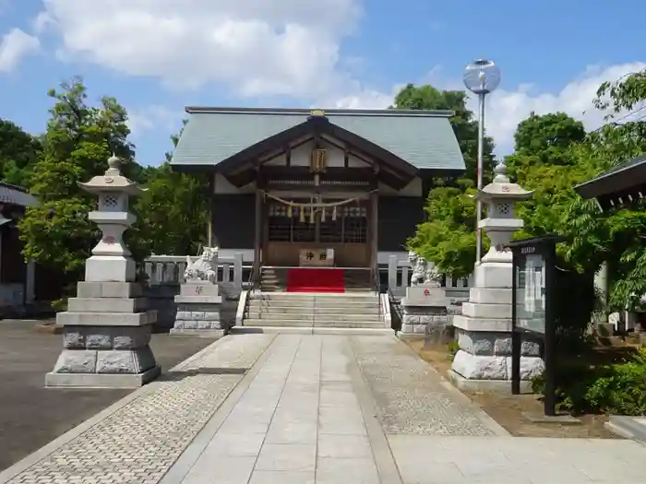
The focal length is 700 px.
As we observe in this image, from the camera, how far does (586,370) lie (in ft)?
32.4

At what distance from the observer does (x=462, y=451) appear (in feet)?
23.8

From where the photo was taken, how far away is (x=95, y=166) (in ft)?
71.8

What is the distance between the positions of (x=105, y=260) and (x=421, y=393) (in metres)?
5.53

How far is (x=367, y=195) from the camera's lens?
27.1 meters

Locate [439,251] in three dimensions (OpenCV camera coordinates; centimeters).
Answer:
(291, 23, 1744)

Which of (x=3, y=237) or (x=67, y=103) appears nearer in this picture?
(x=67, y=103)

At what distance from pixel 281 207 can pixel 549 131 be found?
61.8 ft

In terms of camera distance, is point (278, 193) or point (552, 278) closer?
point (552, 278)

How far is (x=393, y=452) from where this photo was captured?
283 inches

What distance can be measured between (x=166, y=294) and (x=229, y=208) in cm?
559

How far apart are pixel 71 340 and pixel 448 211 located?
1168 cm

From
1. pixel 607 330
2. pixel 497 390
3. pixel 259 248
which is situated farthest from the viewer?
pixel 259 248

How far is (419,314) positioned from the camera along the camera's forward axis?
68.1 ft

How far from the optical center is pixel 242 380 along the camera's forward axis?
11844 millimetres

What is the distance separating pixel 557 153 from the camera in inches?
1131

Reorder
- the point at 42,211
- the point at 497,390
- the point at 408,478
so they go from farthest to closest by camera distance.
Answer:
1. the point at 42,211
2. the point at 497,390
3. the point at 408,478

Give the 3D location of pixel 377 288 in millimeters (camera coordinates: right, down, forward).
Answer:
(1976, 1660, 25188)

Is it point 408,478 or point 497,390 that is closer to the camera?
point 408,478

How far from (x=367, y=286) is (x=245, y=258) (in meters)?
5.04

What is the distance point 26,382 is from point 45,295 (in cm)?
2115

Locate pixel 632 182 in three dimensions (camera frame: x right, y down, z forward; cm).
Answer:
(349, -67, 790)

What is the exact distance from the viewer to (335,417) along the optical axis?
8.89 m
